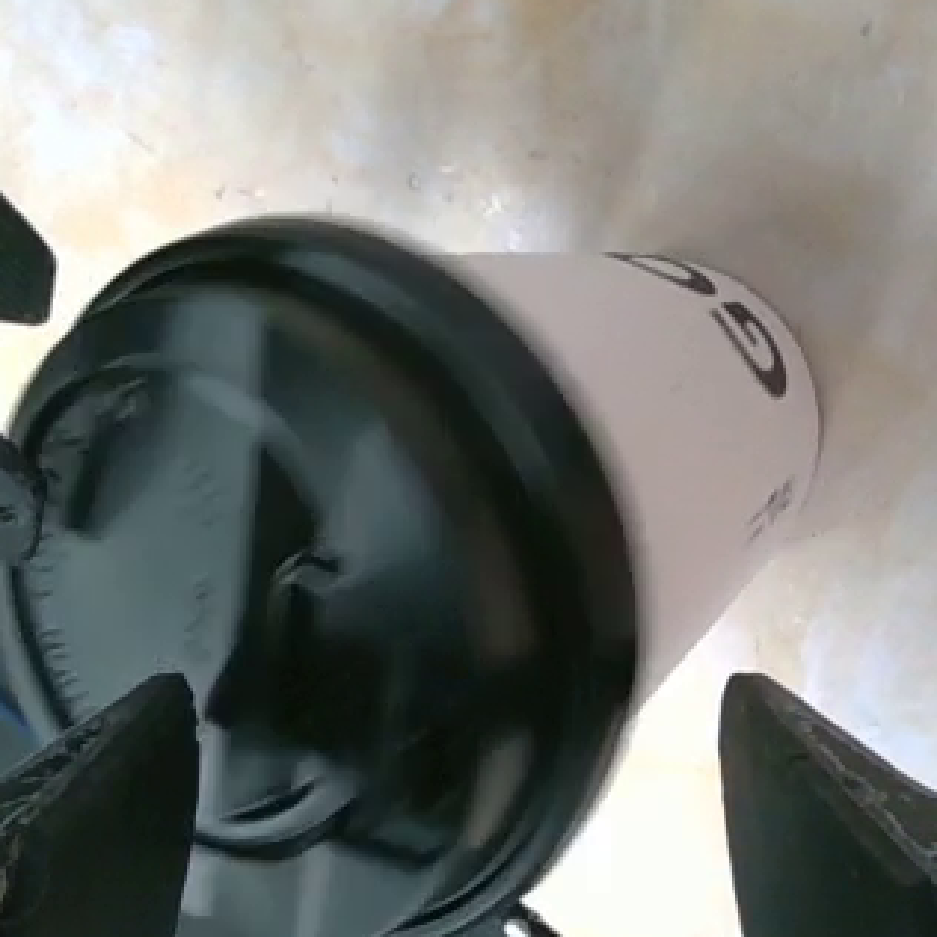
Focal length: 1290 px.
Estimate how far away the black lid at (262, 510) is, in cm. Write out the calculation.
Physical size ≈ 7.9 cm
Edges: (93, 307), (553, 859)
Size in pixels = sqrt((553 - 93)^2 + (859 - 307)^2) = 719 px
Depth = focal length * physical size / size in pixels = 1290 * 7.9 / 719 = 14.2 cm
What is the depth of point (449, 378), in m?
0.128
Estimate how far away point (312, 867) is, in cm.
14.1
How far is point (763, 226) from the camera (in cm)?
22.5
